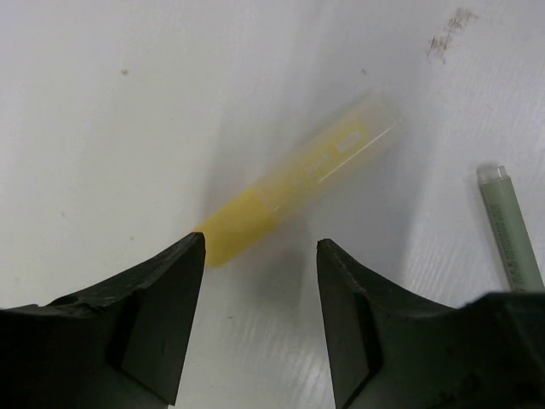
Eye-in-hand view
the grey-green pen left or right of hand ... right
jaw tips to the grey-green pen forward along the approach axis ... 0.7 cm
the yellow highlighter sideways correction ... right by 1.9 cm
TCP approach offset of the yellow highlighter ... 3.6 cm
